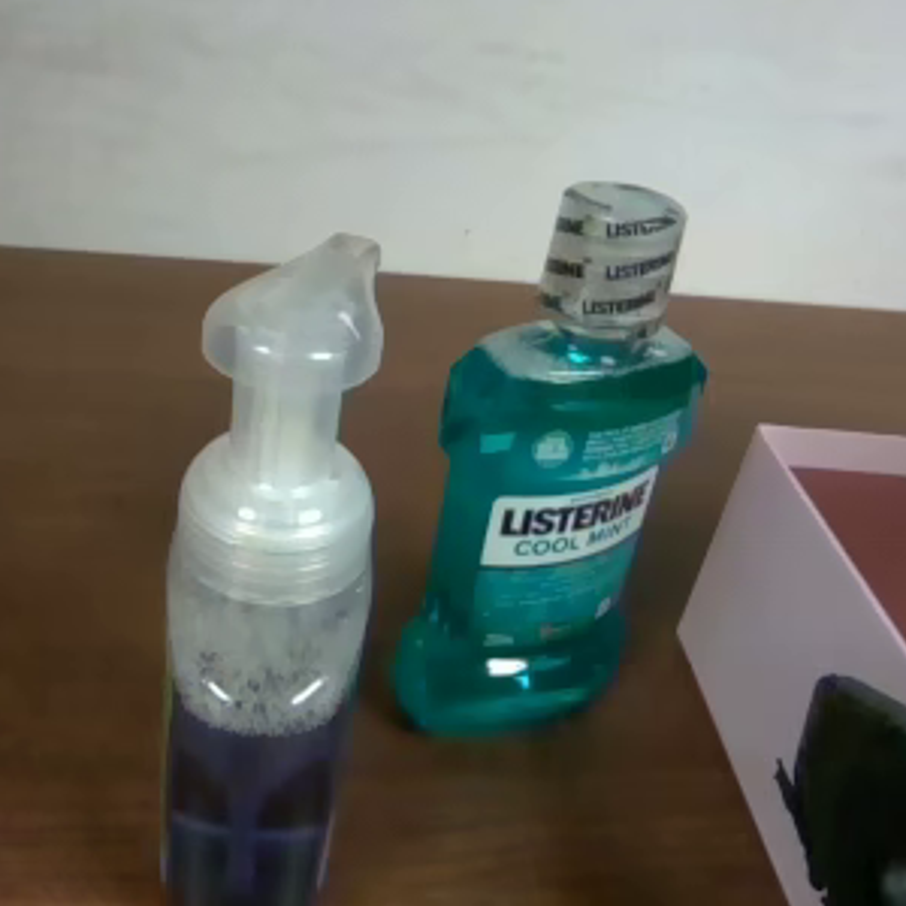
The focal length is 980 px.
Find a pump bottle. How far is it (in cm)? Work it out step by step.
Location: (264, 644)
Edges: (167, 579), (372, 586)
Size in pixels = √((372 − 167)² + (586 − 579)²) = 205 px
Actual size ≈ 4.3 cm
Depth = focal length × actual size / size in pixels = 980 × 4.3 / 205 = 20.6 cm
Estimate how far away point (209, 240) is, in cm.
61.6
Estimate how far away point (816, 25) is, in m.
0.57
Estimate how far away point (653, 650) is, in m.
0.36
